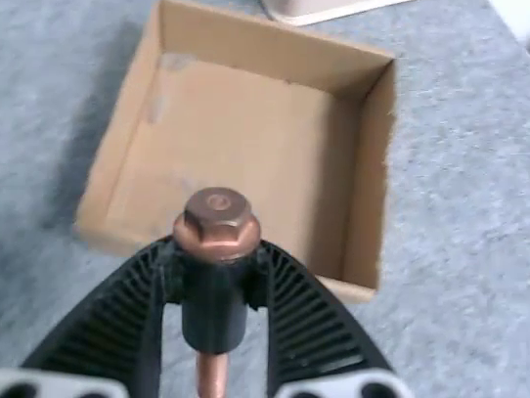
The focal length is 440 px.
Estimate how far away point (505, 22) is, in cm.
38.0
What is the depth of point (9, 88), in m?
0.298
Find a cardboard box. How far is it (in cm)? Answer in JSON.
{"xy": [273, 111], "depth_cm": 31.4}
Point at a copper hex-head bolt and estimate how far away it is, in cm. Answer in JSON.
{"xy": [216, 229], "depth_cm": 10.6}
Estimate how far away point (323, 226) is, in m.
0.283
